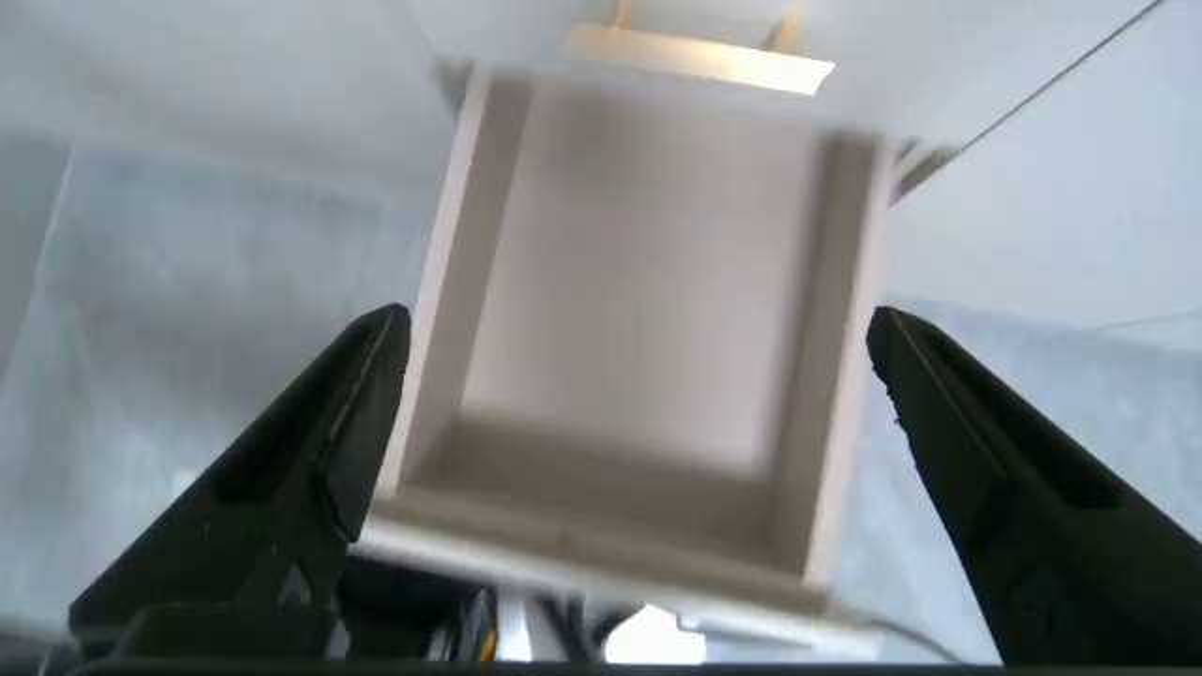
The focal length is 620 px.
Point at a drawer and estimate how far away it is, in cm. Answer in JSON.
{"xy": [620, 460], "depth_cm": 61.0}
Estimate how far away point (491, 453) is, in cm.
61.4
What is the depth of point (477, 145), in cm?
51.0
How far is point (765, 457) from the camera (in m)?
0.603
